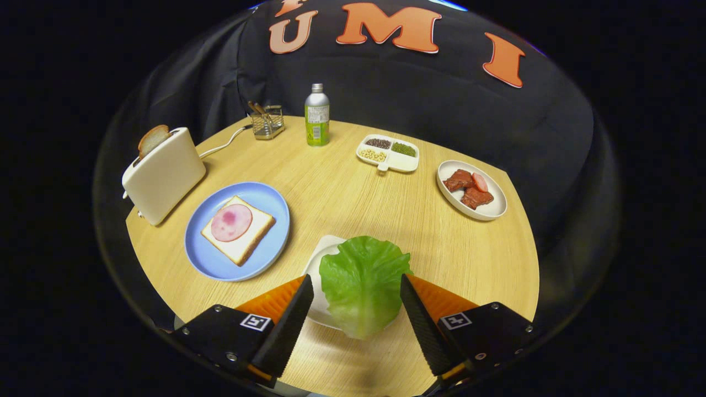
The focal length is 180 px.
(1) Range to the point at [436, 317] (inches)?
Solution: The point at [436, 317] lies at roughly 2.9 in from the camera.
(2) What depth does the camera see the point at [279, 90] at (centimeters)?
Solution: From the viewpoint of this photo, the point at [279, 90] is 70.7 cm away.
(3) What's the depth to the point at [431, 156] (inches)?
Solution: Measured from the camera, the point at [431, 156] is 18.8 in away.
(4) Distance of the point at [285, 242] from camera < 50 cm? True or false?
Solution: true
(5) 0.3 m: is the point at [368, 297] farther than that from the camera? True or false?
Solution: false
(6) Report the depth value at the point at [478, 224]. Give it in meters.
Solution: Seen from the camera, the point at [478, 224] lies at a depth of 0.317 m.
